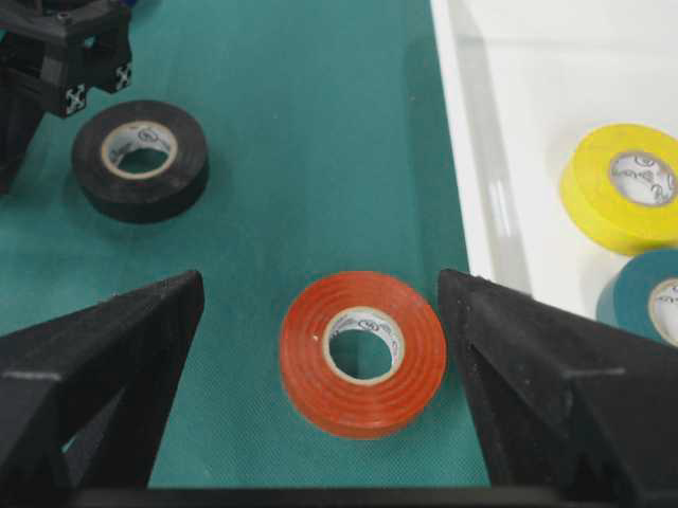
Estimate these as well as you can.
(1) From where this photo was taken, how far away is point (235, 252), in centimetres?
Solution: 33.8 centimetres
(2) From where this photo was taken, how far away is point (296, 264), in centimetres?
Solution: 33.8 centimetres
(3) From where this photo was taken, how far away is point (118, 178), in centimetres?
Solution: 33.3 centimetres
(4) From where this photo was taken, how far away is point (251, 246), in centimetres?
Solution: 34.1 centimetres
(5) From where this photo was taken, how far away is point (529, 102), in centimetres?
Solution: 39.9 centimetres
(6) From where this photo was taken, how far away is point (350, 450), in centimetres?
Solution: 29.4 centimetres
